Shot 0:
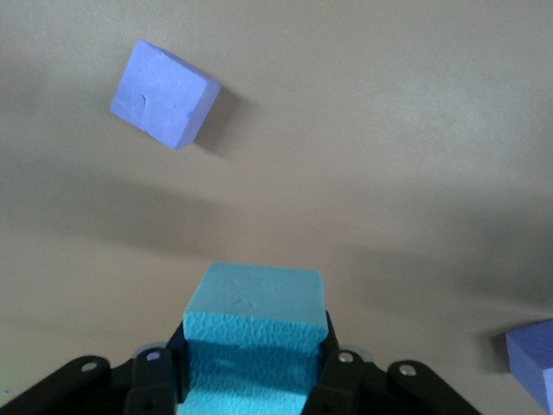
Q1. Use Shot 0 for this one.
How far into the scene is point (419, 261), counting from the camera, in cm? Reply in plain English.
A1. From the lens, point (419, 261) is about 35.4 cm away.

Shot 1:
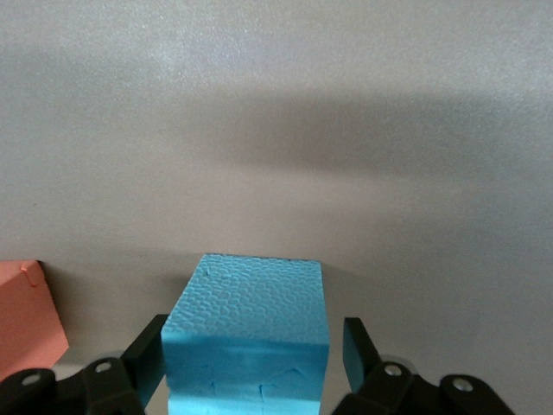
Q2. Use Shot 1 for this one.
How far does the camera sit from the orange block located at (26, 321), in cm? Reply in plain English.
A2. From the lens, the orange block located at (26, 321) is about 16.5 cm away.

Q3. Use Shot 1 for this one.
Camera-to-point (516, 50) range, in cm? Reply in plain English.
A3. The z-distance from the camera to point (516, 50) is 13.1 cm.

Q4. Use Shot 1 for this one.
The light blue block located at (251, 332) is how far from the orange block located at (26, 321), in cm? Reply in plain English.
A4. From the orange block located at (26, 321) to the light blue block located at (251, 332) it is 12.5 cm.

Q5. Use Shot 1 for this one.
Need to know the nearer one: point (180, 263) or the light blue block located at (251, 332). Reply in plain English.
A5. Between point (180, 263) and the light blue block located at (251, 332), the one more in the foreground is the light blue block located at (251, 332).

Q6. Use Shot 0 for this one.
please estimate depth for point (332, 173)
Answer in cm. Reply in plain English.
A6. From the lens, point (332, 173) is about 32.7 cm away.

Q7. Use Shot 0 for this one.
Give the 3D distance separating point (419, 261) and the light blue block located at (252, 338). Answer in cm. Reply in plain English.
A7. In the real scene, point (419, 261) and the light blue block located at (252, 338) are separated by 27.5 cm, point to point.

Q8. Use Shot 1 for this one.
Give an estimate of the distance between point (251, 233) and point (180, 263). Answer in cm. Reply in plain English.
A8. distance from point (251, 233) to point (180, 263) is roughly 4.1 cm

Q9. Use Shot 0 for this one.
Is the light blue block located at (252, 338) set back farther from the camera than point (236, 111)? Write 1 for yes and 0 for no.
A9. 0

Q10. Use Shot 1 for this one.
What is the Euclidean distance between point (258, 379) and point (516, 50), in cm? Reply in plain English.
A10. The vector from point (258, 379) to point (516, 50) has a length of 16.1 cm.

